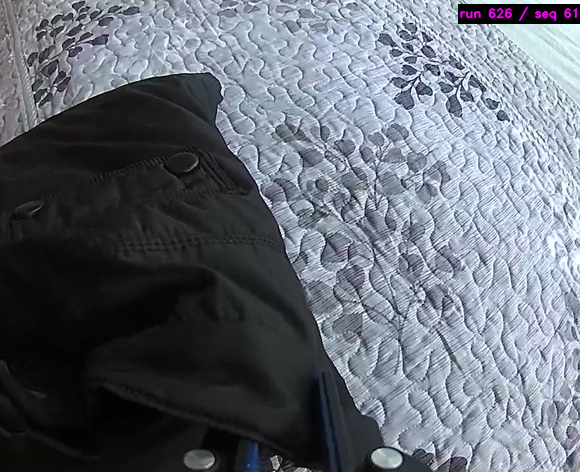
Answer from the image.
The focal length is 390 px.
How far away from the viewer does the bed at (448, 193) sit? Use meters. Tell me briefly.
Around 0.328 m.
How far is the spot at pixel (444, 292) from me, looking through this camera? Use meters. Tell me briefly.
Roughly 0.288 m from the viewpoint.
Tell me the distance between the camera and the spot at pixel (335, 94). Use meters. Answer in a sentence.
I'd estimate 0.373 m.
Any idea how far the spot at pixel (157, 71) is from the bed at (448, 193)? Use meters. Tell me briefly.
Around 0.319 m.
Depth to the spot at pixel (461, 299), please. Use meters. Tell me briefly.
Roughly 0.286 m from the viewpoint.
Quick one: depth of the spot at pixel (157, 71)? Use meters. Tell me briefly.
Somewhere near 0.373 m.
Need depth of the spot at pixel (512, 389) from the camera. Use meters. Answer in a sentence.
It's about 0.256 m away.
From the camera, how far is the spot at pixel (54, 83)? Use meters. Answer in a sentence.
The depth is 0.367 m.
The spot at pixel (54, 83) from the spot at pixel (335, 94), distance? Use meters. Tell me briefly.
roughly 0.319 m
